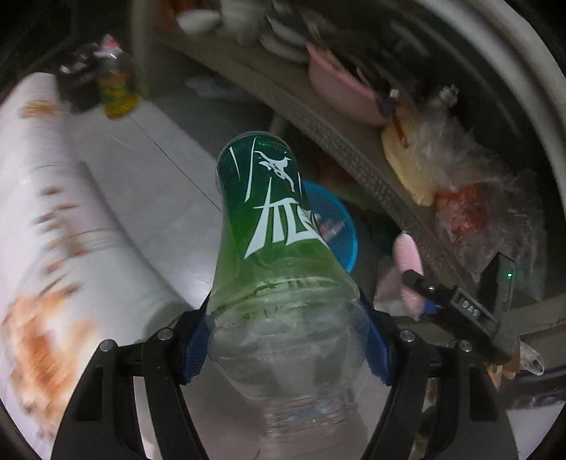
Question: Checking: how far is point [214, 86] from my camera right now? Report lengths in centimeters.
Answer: roughly 72.6 cm

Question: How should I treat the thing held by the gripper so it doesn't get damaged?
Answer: Hold it gently but securely, since the clear plastic could be crushed by squeezing too hard.

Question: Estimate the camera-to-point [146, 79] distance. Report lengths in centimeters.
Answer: roughly 55.4 cm

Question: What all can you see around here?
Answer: There's a clear plastic bottle with a green label in a black gripper, a patterned cloth, a blue round container, a pink bowl, plastic bags and a shelf with dishes.

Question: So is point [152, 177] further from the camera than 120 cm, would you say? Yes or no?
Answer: no

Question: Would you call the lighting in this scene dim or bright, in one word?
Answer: Dim

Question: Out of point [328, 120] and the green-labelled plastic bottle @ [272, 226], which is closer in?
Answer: the green-labelled plastic bottle @ [272, 226]

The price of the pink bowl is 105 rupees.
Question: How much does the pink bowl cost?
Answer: 105 rupees

